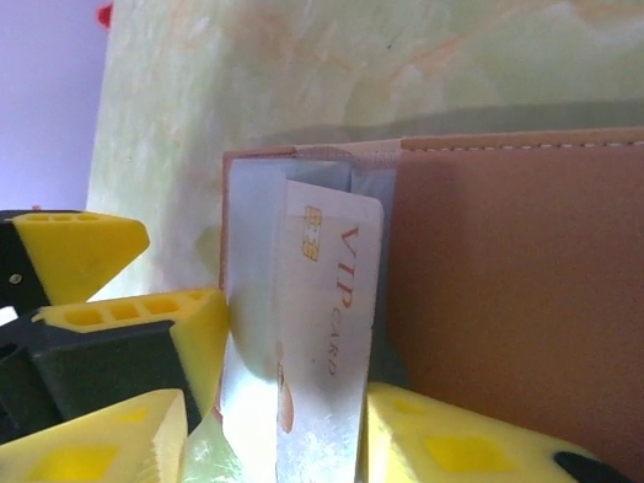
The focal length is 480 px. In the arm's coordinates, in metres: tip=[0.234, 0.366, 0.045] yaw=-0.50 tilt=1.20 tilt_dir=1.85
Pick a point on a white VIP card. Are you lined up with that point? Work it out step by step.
White VIP card: at (329, 231)
Where the gripper would land if lowered straight down: (314, 405)
Gap right in the picture ~ 0.015 m
Gap up in the picture ~ 0.032 m
Picture right, in the arm's axes = (cos(yaw), sin(yaw)) = (cos(-0.50), sin(-0.50)) = (0.878, -0.479)
Picture up, in the arm's axes = (-sin(yaw), cos(yaw)) = (0.479, 0.878)
Move = gap right * picture right + gap up * picture up = 0.015 * (0.878, -0.479) + 0.032 * (0.479, 0.878) = (0.028, 0.021) m
Target = tip + move = (0.234, 0.366) + (0.028, 0.021) = (0.262, 0.387) m
Distance to move = sqrt(0.028**2 + 0.021**2) = 0.035 m
Lined up (within 0.02 m)? 0.035 >= 0.02, so no
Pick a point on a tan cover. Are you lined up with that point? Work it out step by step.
Tan cover: at (519, 321)
Where the gripper would land if lowered straight down: (314, 405)
Gap right in the picture ~ 0.034 m
Gap up in the picture ~ 0.014 m
Picture right, in the arm's axes = (cos(yaw), sin(yaw)) = (cos(-0.50), sin(-0.50)) = (0.878, -0.479)
Picture up, in the arm's axes = (-sin(yaw), cos(yaw)) = (0.479, 0.878)
Move = gap right * picture right + gap up * picture up = 0.034 * (0.878, -0.479) + 0.014 * (0.479, 0.878) = (0.037, -0.004) m
Target = tip + move = (0.234, 0.366) + (0.037, -0.004) = (0.271, 0.362) m
Distance to move = sqrt(0.037**2 + (-0.004)**2) = 0.037 m
Lined up (within 0.02 m)? 0.037 >= 0.02, so no
